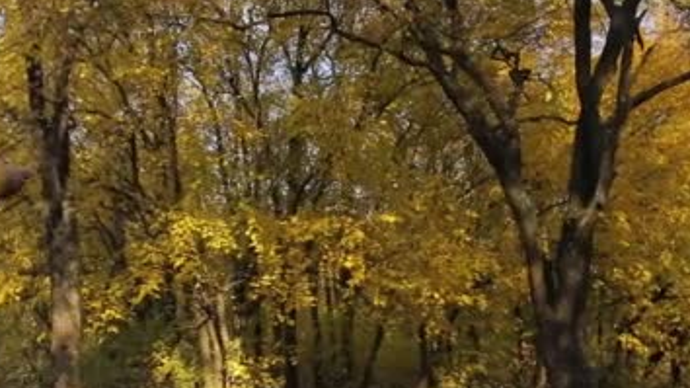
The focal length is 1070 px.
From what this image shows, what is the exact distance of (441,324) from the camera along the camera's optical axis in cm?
2499

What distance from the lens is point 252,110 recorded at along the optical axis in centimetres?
2466

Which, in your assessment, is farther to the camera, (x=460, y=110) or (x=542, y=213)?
(x=542, y=213)

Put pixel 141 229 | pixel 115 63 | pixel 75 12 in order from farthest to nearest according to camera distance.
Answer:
pixel 141 229, pixel 115 63, pixel 75 12

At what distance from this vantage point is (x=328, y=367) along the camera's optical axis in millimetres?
29929

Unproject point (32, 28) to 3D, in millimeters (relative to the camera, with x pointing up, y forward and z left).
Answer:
(2462, 15829, 4644)

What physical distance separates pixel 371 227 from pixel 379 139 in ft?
7.44

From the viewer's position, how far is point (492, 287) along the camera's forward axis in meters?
25.3

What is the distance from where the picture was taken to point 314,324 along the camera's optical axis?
95.0ft

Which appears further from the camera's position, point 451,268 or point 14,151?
point 451,268

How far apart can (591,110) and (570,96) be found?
729cm

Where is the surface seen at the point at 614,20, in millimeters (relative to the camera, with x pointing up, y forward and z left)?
(2671, 16950, -4156)

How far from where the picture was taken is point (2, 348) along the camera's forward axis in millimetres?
24140

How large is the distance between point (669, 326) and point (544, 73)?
304 inches

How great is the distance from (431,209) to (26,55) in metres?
9.33

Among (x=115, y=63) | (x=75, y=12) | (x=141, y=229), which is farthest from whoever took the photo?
(x=141, y=229)

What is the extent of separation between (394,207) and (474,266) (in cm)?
209

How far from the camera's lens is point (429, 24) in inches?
675

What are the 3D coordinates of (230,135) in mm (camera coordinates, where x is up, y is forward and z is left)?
(1326, 24332, 2587)

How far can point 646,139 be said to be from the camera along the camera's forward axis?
23.8 m

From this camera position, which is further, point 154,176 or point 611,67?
point 154,176

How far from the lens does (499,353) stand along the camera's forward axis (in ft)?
95.1

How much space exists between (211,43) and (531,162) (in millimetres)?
8028
